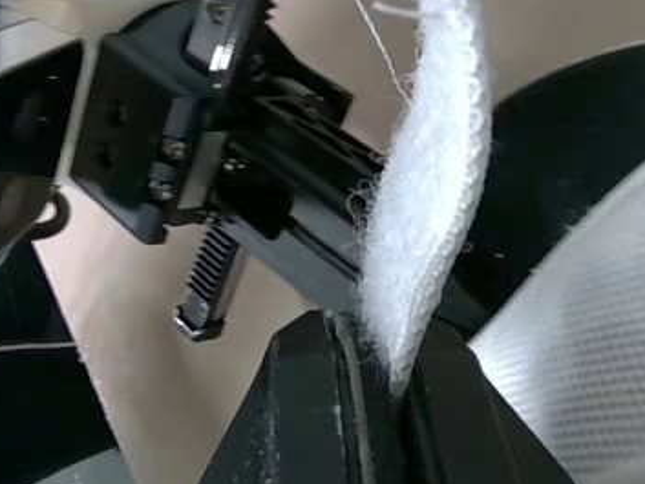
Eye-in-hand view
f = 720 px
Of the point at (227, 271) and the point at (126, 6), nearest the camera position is the point at (126, 6).
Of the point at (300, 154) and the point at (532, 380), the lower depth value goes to the point at (532, 380).
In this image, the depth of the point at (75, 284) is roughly thirty-five centimetres.
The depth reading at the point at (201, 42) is fifteen centimetres.
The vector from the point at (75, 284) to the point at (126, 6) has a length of twenty-two centimetres.
